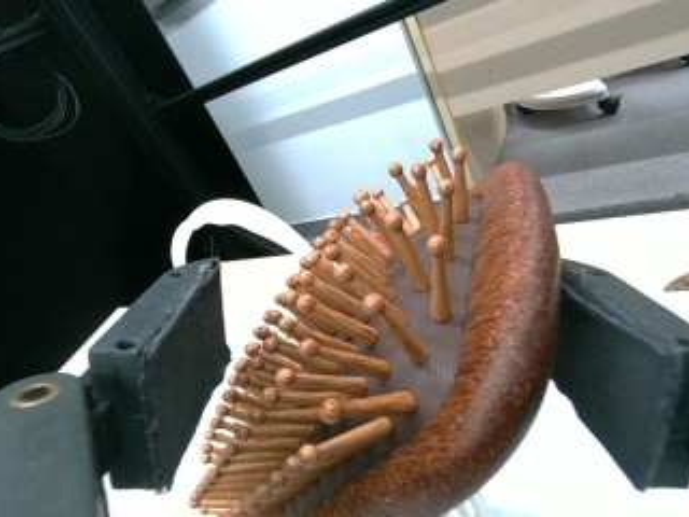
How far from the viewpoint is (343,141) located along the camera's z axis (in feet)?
4.824

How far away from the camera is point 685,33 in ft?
3.348

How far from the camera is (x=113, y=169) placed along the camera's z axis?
1381mm

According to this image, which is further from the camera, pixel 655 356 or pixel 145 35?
pixel 145 35

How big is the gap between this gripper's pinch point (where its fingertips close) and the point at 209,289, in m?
0.040

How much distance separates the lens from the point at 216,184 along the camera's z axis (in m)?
1.479

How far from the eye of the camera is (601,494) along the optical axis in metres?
0.184

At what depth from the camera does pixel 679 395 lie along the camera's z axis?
0.066m

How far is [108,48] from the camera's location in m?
1.252

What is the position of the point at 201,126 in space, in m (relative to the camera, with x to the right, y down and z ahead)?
(-0.417, -0.385, 1.356)

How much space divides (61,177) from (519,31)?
126.3cm

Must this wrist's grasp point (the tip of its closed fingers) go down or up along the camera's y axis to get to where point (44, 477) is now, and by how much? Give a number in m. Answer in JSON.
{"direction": "down", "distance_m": 0.017}

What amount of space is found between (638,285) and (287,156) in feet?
4.598

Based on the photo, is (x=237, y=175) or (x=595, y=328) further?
(x=237, y=175)

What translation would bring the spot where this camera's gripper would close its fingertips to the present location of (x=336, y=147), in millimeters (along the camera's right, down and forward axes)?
(-33, -360, 1382)

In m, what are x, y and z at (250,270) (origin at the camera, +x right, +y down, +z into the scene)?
(-0.100, 0.013, 0.498)

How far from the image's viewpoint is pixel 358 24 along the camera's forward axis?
0.924 m

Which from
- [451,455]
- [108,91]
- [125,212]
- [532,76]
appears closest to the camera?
[451,455]

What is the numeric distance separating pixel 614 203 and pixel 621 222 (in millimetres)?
1054

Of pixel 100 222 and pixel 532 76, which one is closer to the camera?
pixel 532 76

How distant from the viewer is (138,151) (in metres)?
1.440

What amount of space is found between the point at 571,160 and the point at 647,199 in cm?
32.3

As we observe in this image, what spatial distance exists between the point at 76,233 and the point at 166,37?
0.666m

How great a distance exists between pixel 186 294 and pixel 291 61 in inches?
40.65

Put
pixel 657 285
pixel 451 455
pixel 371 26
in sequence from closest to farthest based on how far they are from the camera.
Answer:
pixel 451 455
pixel 657 285
pixel 371 26

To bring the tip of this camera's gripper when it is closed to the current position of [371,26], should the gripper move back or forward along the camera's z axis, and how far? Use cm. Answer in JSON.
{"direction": "forward", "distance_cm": 80.8}

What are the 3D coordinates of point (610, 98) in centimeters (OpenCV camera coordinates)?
(88.9, -53.7, 156.1)
